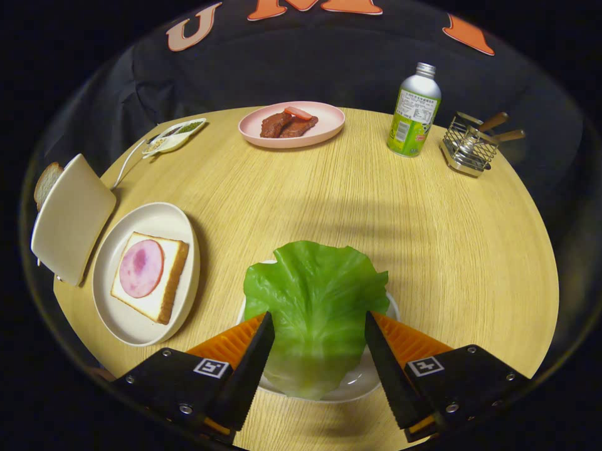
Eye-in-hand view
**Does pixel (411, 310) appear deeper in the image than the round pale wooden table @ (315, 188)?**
No.

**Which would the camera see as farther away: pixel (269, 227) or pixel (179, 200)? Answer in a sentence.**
Comparing pixel (269, 227) with pixel (179, 200), the object at greater depth is pixel (179, 200).

